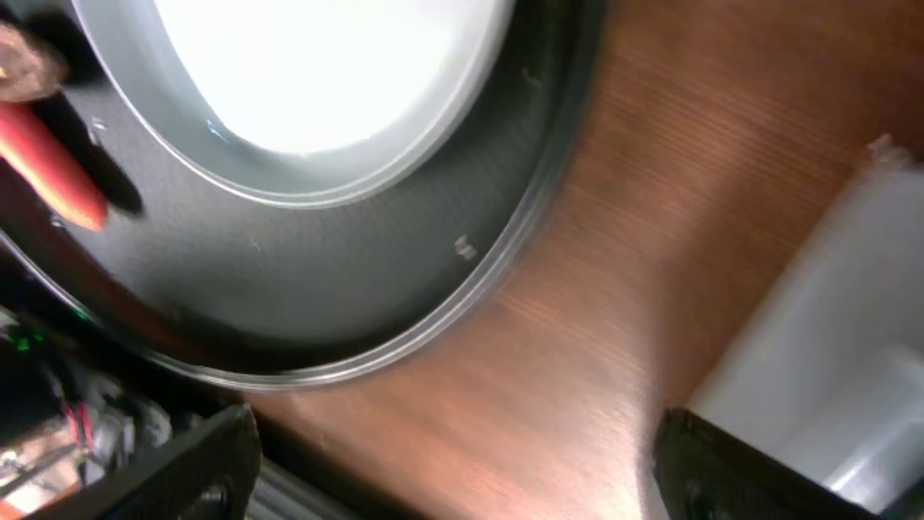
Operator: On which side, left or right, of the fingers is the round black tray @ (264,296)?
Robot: left
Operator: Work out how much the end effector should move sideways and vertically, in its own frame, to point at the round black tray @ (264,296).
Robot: 4.0 in left, 1.8 in down
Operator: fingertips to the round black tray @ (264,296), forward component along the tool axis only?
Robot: 5.5 in
